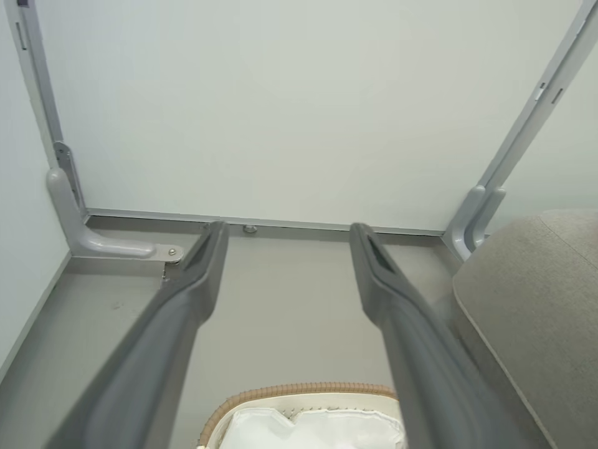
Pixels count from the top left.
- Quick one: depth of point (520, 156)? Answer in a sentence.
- From the lens, point (520, 156) is about 30.3 in away.
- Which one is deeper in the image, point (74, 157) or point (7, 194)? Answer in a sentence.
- Between point (7, 194) and point (74, 157), the one lying at greater depth is point (74, 157).
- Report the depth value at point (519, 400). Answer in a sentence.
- The z-distance from the camera to point (519, 400) is 19.7 in.
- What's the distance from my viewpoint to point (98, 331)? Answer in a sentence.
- The depth of point (98, 331) is 21.3 in.
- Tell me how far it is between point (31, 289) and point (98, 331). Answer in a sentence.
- distance from point (31, 289) to point (98, 331) is roughly 5.7 in
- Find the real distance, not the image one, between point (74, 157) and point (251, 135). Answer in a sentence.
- Between point (74, 157) and point (251, 135), the distance is 14.4 in.
